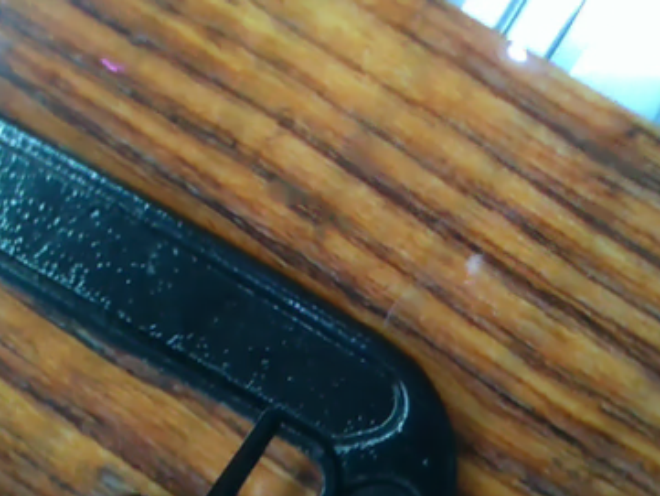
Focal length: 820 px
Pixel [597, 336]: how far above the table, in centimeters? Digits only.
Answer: 0
